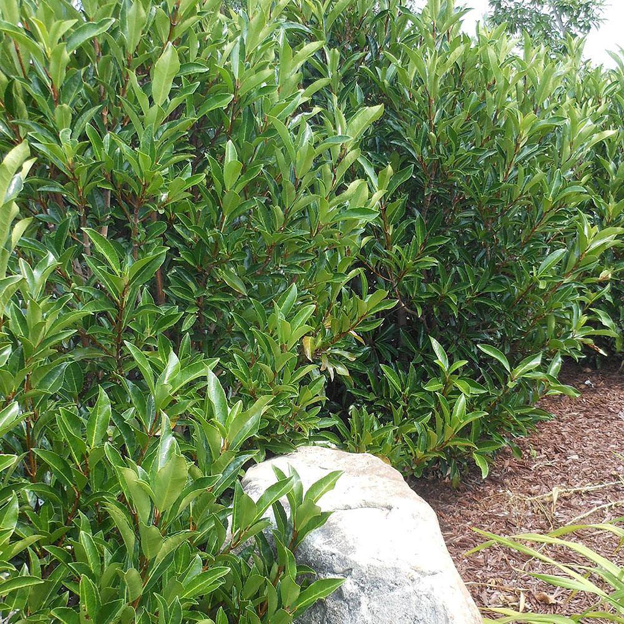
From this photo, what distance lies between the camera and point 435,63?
326 cm

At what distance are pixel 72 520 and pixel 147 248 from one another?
38.1 inches

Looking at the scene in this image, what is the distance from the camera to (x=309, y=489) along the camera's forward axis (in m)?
1.92

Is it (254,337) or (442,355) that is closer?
(254,337)

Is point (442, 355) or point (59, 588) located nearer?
point (59, 588)

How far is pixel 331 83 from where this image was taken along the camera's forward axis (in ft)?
11.4

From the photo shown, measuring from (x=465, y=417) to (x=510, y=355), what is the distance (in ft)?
3.00

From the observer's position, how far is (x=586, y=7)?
13766 millimetres

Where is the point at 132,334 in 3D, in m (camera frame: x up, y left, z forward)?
(-0.08, 0.64, 2.23)

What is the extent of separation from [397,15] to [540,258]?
1.67 metres

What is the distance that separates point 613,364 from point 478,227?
7.18 ft

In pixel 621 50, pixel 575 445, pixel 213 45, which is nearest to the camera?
pixel 213 45

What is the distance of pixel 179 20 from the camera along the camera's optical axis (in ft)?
7.61

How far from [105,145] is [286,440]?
1333mm

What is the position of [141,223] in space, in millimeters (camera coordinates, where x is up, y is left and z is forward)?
(349, 667, 2451)

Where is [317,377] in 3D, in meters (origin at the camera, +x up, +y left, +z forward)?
(-0.28, -0.03, 2.64)

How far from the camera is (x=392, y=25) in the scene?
12.2 ft

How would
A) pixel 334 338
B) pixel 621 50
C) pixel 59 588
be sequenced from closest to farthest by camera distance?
pixel 59 588
pixel 334 338
pixel 621 50

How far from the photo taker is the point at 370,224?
3361mm

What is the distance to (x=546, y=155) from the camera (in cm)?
362

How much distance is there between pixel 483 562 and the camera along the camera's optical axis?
3.15 m

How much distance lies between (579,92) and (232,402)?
12.4 feet

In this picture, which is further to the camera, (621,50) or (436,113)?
(621,50)
